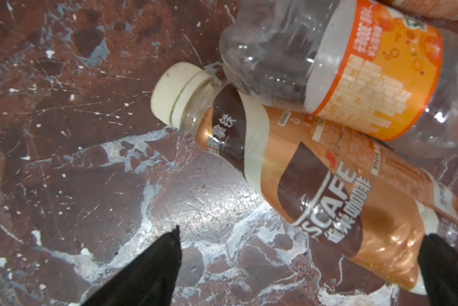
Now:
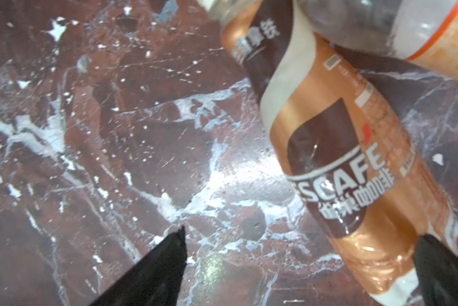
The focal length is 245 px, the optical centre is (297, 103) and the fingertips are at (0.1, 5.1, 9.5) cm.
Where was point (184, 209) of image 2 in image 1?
[109, 264]
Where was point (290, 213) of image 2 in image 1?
[229, 249]
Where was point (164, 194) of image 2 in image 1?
[84, 249]
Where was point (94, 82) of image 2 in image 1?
out of view
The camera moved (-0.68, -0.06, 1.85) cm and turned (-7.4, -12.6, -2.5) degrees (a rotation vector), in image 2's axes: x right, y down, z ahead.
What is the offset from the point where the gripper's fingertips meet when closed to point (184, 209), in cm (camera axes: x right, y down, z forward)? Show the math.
In image 1: (109, 264)
Lens distortion: small
Corrected for the turn = (109, 264) rotated by (7.4, 12.6, 2.5) degrees = (187, 200)
Disparity in y = 200 - 209 = -9 px, too small to triangulate
Depth ≈ 18.0 cm
Right of the camera ≈ -8.3 cm
Down from the camera ≈ 7.2 cm
Offset = (right, down, depth) - fingertips = (-8.3, 7.2, 18.0) - (0.1, 5.1, 9.5) = (-8.4, 2.1, 8.5) cm
Between the fingers? no
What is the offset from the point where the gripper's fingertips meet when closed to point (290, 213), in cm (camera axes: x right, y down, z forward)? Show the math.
In image 1: (229, 249)
Lens distortion: small, but non-square pixels can throw off triangulation
Depth ≈ 16.9 cm
Right of the camera ≈ -0.5 cm
Down from the camera ≈ 7.0 cm
Offset = (right, down, depth) - fingertips = (-0.5, 7.0, 16.9) - (0.1, 5.1, 9.5) = (-0.6, 1.9, 7.4) cm
Between the fingers? no
